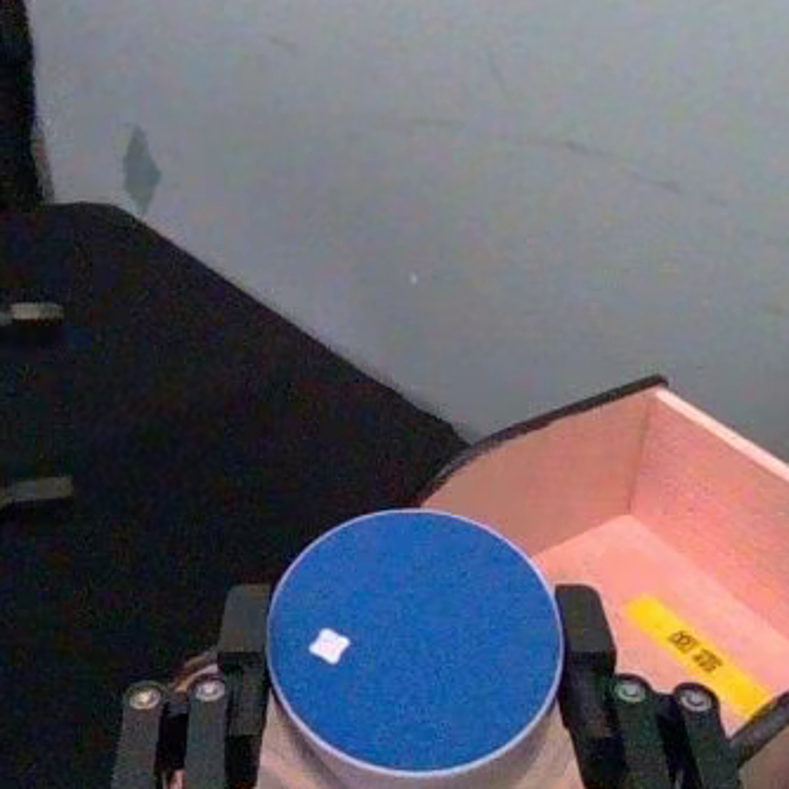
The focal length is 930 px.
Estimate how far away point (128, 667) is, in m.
0.380
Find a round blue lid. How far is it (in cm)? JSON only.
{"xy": [414, 646], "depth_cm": 14.4}
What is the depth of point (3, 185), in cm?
91.6
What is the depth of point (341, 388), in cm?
56.9
